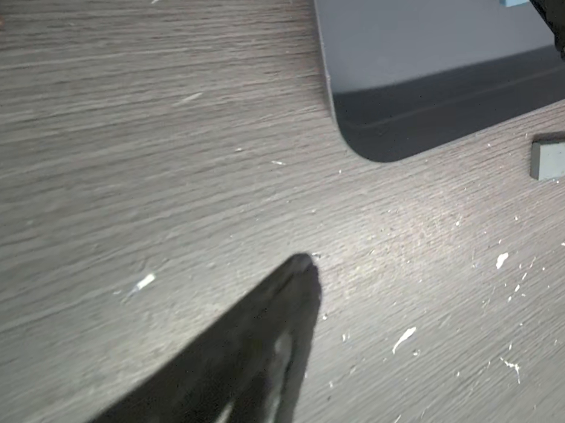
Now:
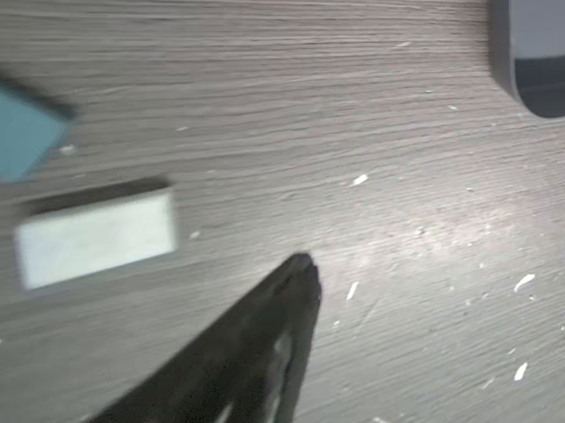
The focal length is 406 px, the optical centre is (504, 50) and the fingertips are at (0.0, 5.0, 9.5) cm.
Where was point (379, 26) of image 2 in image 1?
[147, 80]
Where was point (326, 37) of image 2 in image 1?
[56, 107]
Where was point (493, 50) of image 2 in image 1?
[323, 87]
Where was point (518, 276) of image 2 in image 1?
[395, 335]
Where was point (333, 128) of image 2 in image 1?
[88, 225]
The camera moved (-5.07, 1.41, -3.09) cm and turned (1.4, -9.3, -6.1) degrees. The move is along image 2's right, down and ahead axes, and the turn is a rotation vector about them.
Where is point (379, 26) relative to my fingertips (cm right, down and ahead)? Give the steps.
Match in image 1: (147, 80)
Lens distortion: small
Corrected for the turn = (147, 80) rotated by (-1.4, 9.3, 6.1) degrees = (248, 55)
Disparity in x = 248 − 379 = -131 px
Pixels from centre = 248 − 504 = -256 px
Depth = (focal length × move right − pixels from centre × move ahead) / disparity = (406 × (-5.07) − (-256) × (-3.09)) / (-131) = (-2058.42 − 791.04) / (-131) = -2849.46 / (-131) = 21.8 cm
Right of the camera = (x − centre x) × depth / focal length = (379 − 504) × 21.8 / 406 = -6.7 cm
Down from the camera = (y − centre y) × depth / focal length = (26 − 50) × 21.8 / 406 = -1.3 cm
From the fingertips = (right, down, depth) − fingertips = (-6.7, -1.3, 21.8) − (0.0, 5.0, 9.5) = (-6.7, -6.3, 12.3) cm
Between the fingers? no
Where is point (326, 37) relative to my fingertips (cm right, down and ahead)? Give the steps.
Match in image 1: (56, 107)
Lens distortion: small
Corrected for the turn = (56, 107) rotated by (-1.4, 9.3, 6.1) degrees = (177, 70)
Disparity in x = 177 − 326 = -149 px
Pixels from centre = 177 − 504 = -327 px
Depth = (focal length × move right − pixels from centre × move ahead) / disparity = (406 × (-5.07) − (-327) × (-3.09)) / (-149) = (-2058.42 − 1010.43) / (-149) = -3068.85 / (-149) = 20.6 cm
Right of the camera = (x − centre x) × depth / focal length = (326 − 504) × 20.6 / 406 = -9.0 cm
Down from the camera = (y − centre y) × depth / focal length = (37 − 50) × 20.6 / 406 = -0.7 cm
From the fingertips = (right, down, depth) − fingertips = (-9.0, -0.7, 20.6) − (0.0, 5.0, 9.5) = (-9.0, -5.7, 11.1) cm
Between the fingers? no
